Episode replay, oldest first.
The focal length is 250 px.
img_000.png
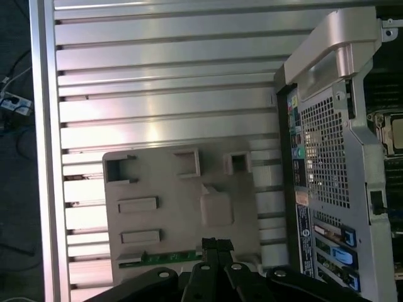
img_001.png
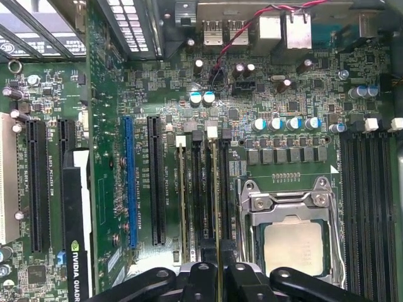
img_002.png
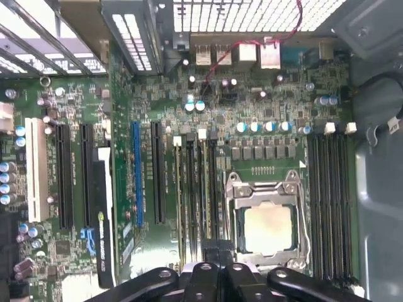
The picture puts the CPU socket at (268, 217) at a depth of 22.4 centimetres.
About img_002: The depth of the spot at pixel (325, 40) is 21.0 centimetres.
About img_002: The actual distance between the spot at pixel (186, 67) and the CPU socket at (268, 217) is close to 15.4 centimetres.
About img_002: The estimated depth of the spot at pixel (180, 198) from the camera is 22.3 centimetres.
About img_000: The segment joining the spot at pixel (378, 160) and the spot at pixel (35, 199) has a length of 133.0 centimetres.
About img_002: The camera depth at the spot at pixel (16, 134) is 21.3 centimetres.
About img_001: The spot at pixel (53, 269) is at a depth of 17.4 centimetres.
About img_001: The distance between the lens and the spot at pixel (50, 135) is 17.6 centimetres.
